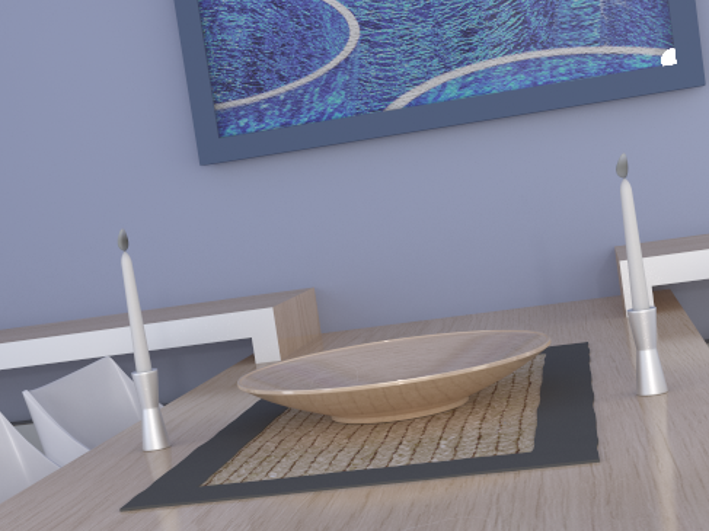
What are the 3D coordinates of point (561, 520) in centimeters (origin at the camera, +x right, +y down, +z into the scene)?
(20, 25, 127)

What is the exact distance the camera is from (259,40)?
3.25 metres

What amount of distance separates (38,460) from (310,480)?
2.74 ft

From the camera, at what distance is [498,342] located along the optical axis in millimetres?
2147

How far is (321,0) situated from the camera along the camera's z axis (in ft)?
10.5

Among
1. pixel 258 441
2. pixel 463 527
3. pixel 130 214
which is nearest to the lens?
pixel 463 527

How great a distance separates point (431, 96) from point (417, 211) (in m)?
0.30

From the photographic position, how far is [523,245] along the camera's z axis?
324 centimetres

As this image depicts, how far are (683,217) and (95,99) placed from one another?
1.54m

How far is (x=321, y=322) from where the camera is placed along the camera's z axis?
335 centimetres

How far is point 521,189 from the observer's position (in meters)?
3.23

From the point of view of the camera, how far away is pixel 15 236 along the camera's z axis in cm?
348

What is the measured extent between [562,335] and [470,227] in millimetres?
687

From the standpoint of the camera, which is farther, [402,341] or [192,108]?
[192,108]

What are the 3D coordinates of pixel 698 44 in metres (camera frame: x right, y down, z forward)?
(0.80, -0.52, 3.07)

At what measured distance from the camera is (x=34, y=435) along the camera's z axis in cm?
343

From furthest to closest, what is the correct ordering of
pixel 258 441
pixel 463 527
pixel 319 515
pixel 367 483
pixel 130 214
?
1. pixel 130 214
2. pixel 258 441
3. pixel 367 483
4. pixel 319 515
5. pixel 463 527

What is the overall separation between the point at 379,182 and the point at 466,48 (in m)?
0.40

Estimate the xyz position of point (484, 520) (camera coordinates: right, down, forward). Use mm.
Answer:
(132, 260, 1315)

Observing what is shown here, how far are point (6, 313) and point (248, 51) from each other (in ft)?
3.24

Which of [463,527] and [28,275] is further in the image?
[28,275]

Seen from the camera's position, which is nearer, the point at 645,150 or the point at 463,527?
the point at 463,527

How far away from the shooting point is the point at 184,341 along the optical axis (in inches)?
116
